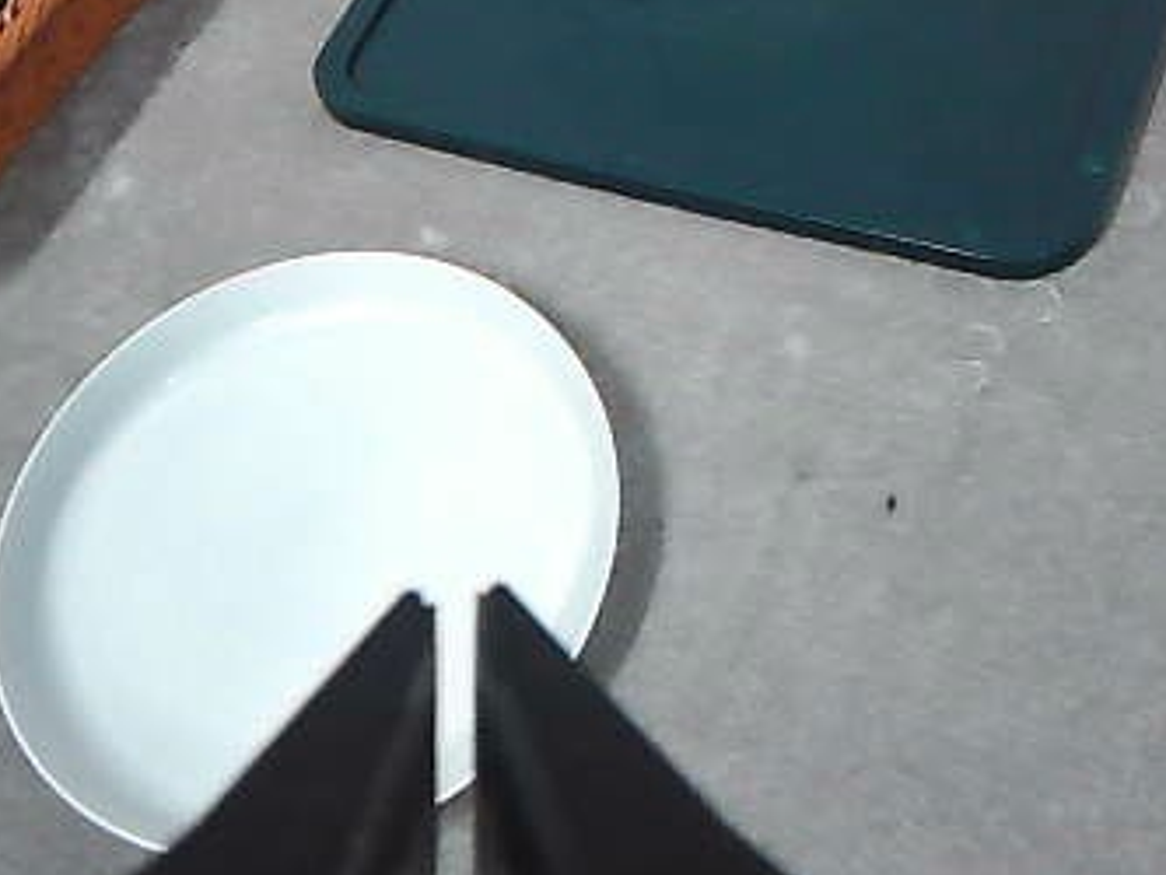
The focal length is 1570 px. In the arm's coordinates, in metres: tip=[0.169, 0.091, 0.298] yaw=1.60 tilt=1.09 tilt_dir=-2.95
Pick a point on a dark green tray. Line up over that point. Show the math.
Dark green tray: at (772, 22)
Spot straight below the gripper: below the image
Gap right in the image ≈ 0.032 m
Gap up in the image ≈ 0.341 m
Image right, in the arm's axes = (cos(yaw), sin(yaw)) = (cos(1.60), sin(1.60)) = (-0.029, 1.000)
Image up, in the arm's axes = (-sin(yaw), cos(yaw)) = (-1.000, -0.029)
Move = gap right · image right + gap up · image up = 0.032 · (-0.029, 1.000) + 0.341 · (-1.000, -0.029) = (-0.342, 0.022) m
New position = tip + move = (0.169, 0.091) + (-0.342, 0.022) = (-0.173, 0.113) m
Distance to move = √((-0.342)² + 0.022²) = 0.343 m
Lined up before the move (within 0.02 m)? 0.343 ≥ 0.02, so no
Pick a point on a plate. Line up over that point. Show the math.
Plate: at (299, 530)
Spot straight below the gripper: below the image
Gap right in the image ≈ -0.127 m
Gap up in the image ≈ 0.178 m
Image right, in the arm's axes = (cos(yaw), sin(yaw)) = (cos(1.60), sin(1.60)) = (-0.029, 1.000)
Image up, in the arm's axes = (-sin(yaw), cos(yaw)) = (-1.000, -0.029)
Move = gap right · image right + gap up · image up = -0.127 · (-0.029, 1.000) + 0.178 · (-1.000, -0.029) = (-0.174, -0.132) m
New position = tip + move = (0.169, 0.091) + (-0.174, -0.132) = (-0.005, -0.041) m
Distance to move = √((-0.174)² + (-0.132)²) = 0.218 m
Lined up before the move (within 0.02 m)? 0.218 ≥ 0.02, so no
